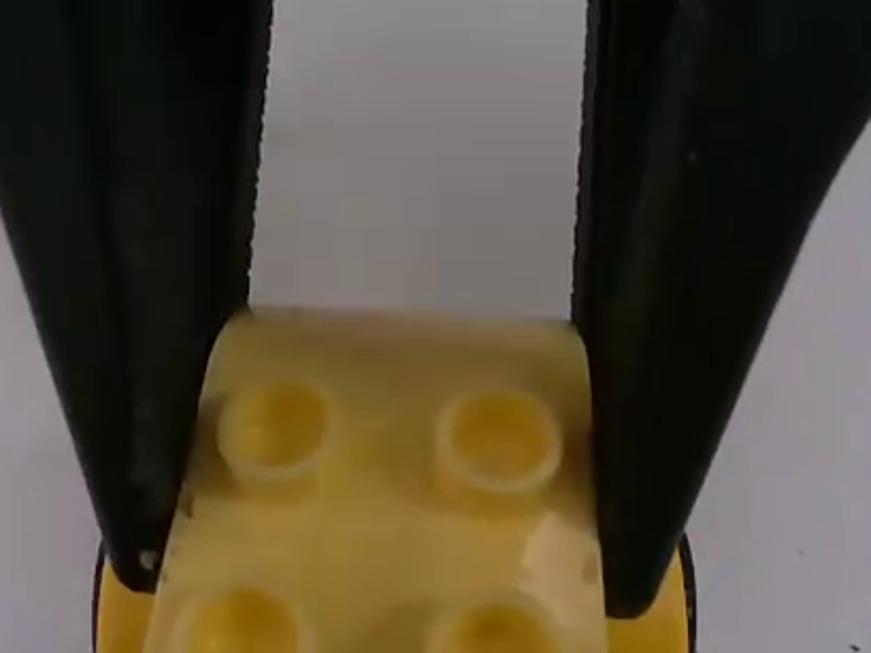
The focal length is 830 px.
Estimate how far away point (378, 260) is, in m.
0.142
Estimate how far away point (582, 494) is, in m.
0.067
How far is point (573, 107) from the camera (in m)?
0.164
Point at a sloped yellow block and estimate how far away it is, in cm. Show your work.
Position in the image: (380, 609)
Opposite edges: (172, 536), (599, 571)
Apparent span = sqrt((599 - 172)**2 + (571 - 536)**2) = 428 px
Actual span ~ 3.4 cm
Depth = focal length * actual span / apparent span = 830 * 3.4 / 428 = 6.6 cm
